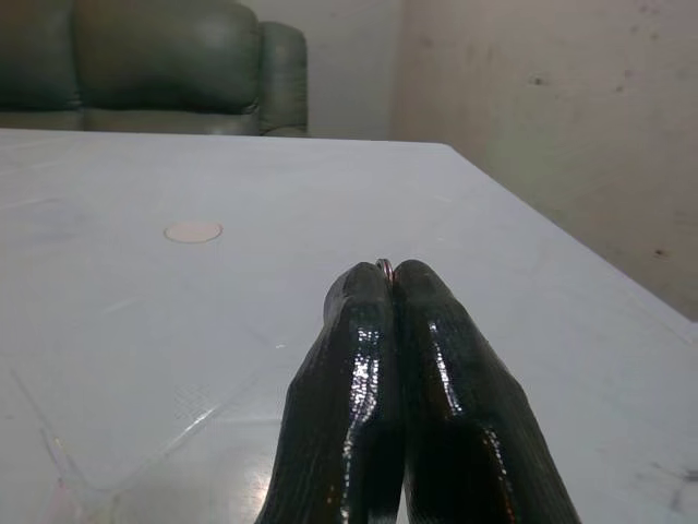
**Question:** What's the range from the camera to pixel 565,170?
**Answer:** Approximately 0.839 metres.

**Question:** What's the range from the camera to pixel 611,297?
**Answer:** Approximately 0.328 metres.

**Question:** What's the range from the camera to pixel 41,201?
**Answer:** Approximately 0.420 metres.

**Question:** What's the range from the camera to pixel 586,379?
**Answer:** Approximately 0.244 metres.

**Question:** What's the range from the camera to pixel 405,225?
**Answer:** Approximately 0.428 metres.

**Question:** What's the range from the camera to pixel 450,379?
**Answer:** Approximately 0.063 metres.

